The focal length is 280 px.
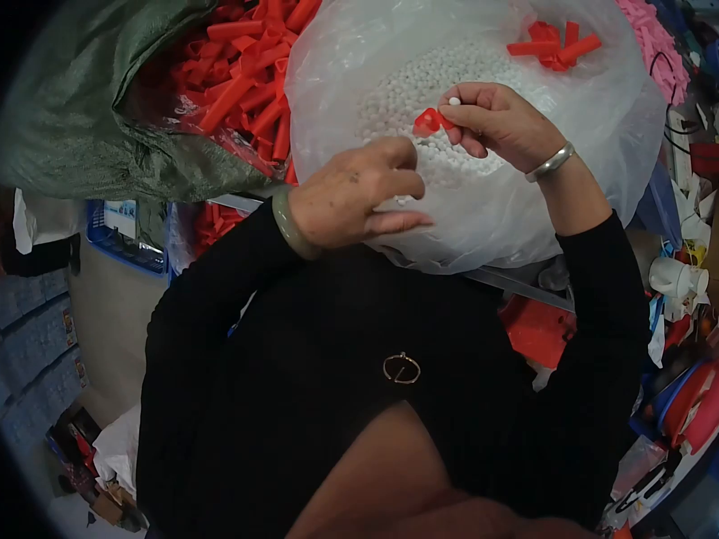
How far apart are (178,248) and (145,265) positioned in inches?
10.83

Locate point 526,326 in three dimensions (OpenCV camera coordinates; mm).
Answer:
(439, 153, 625)

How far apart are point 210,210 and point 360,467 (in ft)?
3.119

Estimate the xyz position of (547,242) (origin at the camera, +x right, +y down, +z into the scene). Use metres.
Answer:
(0.228, -0.034, 0.280)

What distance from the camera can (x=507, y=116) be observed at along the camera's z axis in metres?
0.178

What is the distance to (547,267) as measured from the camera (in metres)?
0.399

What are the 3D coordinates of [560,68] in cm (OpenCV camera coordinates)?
(30.6, -32.7, 26.2)

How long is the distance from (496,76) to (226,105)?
1.262 feet

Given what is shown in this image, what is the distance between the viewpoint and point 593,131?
20.1cm

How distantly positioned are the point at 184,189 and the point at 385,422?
36.8 cm

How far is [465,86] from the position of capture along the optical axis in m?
0.203

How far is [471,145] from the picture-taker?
21.9 centimetres

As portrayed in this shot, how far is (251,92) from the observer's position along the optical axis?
28.6 centimetres

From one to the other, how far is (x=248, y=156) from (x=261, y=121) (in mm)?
52

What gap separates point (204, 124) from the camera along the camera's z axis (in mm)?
281

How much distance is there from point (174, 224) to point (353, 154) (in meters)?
0.803

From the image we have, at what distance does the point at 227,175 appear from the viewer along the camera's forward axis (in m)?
0.321

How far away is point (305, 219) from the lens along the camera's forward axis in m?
0.215
